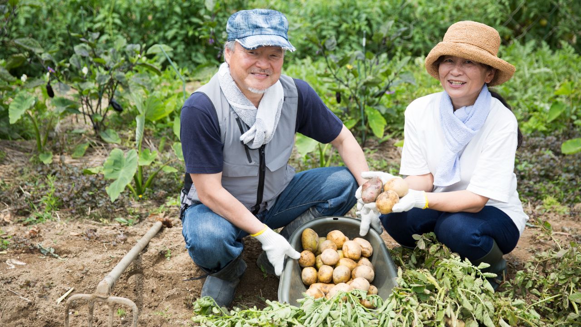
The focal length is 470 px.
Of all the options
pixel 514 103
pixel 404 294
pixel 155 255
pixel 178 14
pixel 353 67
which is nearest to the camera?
pixel 404 294

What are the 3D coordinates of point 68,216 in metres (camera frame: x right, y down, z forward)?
(-1.36, 0.32, 2.90)

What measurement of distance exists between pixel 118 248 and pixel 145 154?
2.30 feet

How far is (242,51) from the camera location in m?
1.99

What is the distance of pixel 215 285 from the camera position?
87.2 inches

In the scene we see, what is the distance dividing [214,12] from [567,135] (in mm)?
3276

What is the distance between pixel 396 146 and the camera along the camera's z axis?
3.44m

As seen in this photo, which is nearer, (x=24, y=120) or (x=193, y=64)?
(x=24, y=120)

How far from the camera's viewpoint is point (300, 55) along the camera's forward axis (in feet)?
18.4

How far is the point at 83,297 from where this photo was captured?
1.94 metres

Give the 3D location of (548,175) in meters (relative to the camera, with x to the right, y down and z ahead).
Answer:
(1.80, 0.09, 3.32)

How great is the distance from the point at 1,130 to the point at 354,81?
2789 millimetres

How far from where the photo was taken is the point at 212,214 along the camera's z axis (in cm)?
213

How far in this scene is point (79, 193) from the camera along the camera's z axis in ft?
9.87

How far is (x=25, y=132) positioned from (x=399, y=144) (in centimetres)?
287

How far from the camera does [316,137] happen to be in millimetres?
2420

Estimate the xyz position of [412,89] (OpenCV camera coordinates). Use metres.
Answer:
(1.15, -0.70, 4.46)

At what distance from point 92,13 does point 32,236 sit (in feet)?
11.0

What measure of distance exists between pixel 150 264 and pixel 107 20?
3368 millimetres

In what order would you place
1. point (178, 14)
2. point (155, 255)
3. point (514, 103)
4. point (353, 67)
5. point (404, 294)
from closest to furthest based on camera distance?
point (404, 294)
point (155, 255)
point (353, 67)
point (514, 103)
point (178, 14)

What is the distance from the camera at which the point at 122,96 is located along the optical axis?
11.8 feet

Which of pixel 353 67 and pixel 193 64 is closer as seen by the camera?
pixel 353 67

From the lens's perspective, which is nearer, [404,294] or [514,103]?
[404,294]
